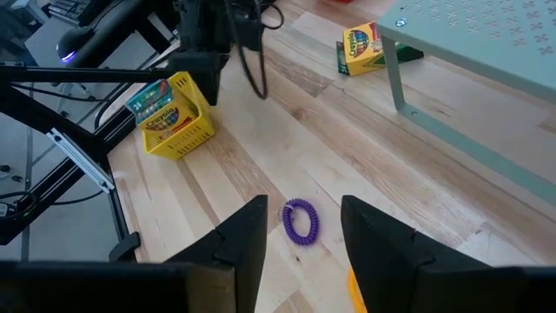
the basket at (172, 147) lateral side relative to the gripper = left
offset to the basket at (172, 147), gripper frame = left 0.186m / down 0.091m / forward 0.344m
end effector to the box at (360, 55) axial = 0.324m
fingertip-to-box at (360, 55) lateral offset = right 0.103m
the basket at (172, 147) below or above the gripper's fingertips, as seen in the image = above
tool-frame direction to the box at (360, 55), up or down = up
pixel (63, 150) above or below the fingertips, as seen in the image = above
